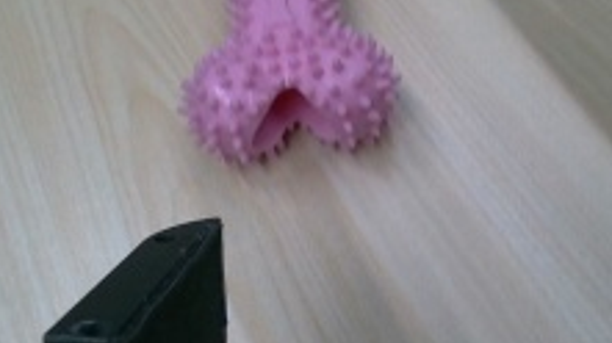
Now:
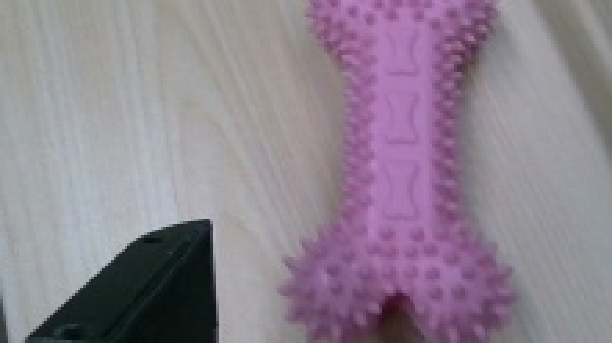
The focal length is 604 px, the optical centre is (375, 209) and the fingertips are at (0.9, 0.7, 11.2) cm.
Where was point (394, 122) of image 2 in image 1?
out of view
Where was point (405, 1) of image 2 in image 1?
out of view
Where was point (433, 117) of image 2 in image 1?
out of view
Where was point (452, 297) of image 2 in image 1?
[332, 72]
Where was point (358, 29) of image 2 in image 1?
out of view
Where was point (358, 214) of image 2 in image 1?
[242, 31]
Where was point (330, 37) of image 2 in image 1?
out of view
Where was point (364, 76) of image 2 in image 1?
out of view
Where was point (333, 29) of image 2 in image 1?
out of view
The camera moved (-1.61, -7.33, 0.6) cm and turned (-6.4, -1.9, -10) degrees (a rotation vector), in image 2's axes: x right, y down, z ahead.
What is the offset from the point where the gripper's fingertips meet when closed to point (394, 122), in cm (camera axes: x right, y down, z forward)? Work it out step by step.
In image 1: out of view, so can't triangulate
Depth by eye: about 15.9 cm
Right of the camera = (x - centre x) * depth / focal length = (394 - 375) * 15.9 / 604 = 0.5 cm
Down from the camera = (y - centre y) * depth / focal length = (122 - 209) * 15.9 / 604 = -2.3 cm
From the fingertips = (right, down, depth) - fingertips = (0.5, -2.3, 15.9) - (0.9, 0.7, 11.2) = (-0.4, -3.0, 4.7) cm
Between the fingers? no
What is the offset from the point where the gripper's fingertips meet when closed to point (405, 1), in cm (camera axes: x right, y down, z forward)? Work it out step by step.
In image 1: out of view, so can't triangulate
Depth by eye: about 17.2 cm
Right of the camera = (x - centre x) * depth / focal length = (405 - 375) * 17.2 / 604 = 0.9 cm
Down from the camera = (y - centre y) * depth / focal length = (1 - 209) * 17.2 / 604 = -5.9 cm
From the fingertips = (right, down, depth) - fingertips = (0.9, -5.9, 17.2) - (0.9, 0.7, 11.2) = (0.0, -6.6, 6.0) cm
Between the fingers? no
